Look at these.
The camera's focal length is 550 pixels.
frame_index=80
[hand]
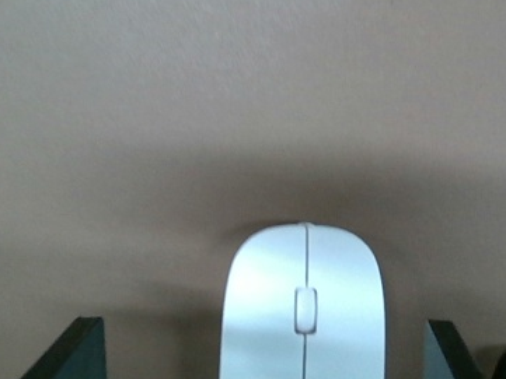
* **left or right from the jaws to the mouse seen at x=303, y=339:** right
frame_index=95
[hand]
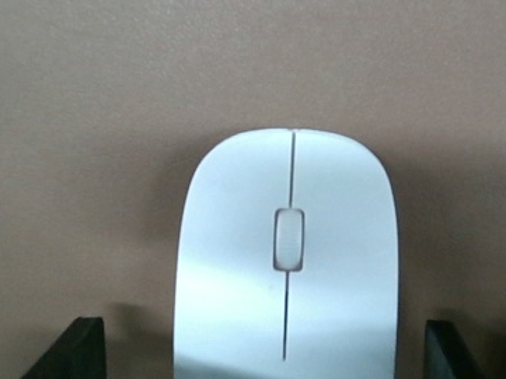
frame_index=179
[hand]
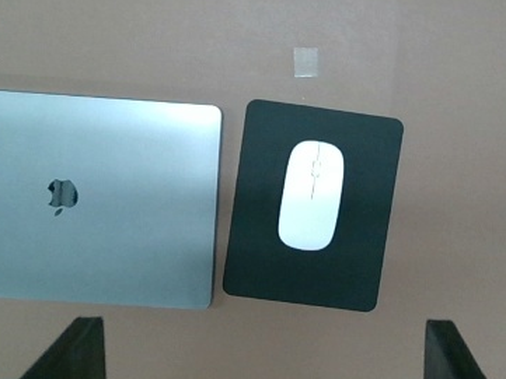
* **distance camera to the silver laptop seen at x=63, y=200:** 54 cm
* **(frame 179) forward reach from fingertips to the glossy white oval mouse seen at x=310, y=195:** 40 cm
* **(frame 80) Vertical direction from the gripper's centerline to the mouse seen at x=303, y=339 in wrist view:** down
